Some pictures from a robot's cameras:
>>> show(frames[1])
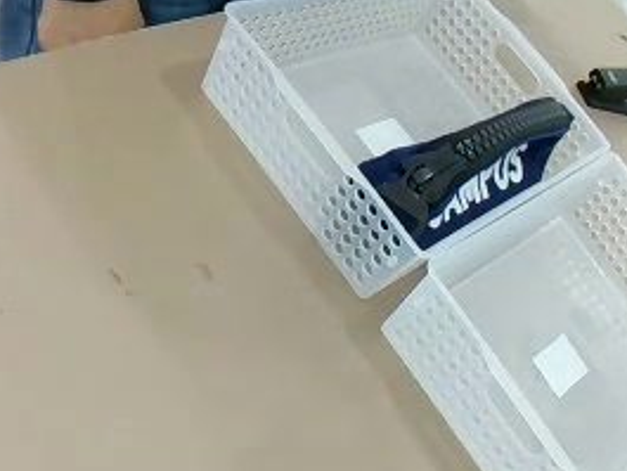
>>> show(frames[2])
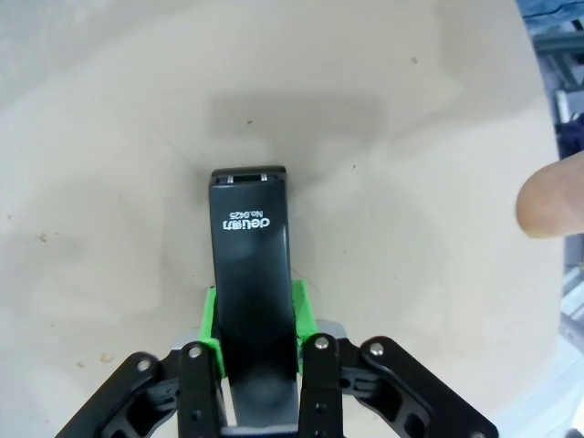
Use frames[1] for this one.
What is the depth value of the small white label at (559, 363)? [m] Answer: about 0.624 m
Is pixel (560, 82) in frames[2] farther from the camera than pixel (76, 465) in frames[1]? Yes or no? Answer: yes
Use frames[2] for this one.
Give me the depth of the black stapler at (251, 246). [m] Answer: about 0.114 m
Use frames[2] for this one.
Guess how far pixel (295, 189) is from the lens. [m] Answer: about 0.151 m
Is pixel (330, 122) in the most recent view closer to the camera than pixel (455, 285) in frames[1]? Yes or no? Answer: yes
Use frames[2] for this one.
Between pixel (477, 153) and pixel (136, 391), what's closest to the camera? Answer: pixel (136, 391)
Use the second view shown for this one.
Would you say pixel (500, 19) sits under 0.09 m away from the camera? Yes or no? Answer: no
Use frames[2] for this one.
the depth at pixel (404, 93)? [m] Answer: about 0.145 m
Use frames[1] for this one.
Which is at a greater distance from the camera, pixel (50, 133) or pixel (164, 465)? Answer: pixel (50, 133)
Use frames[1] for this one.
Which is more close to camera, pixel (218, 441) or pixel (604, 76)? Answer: pixel (218, 441)
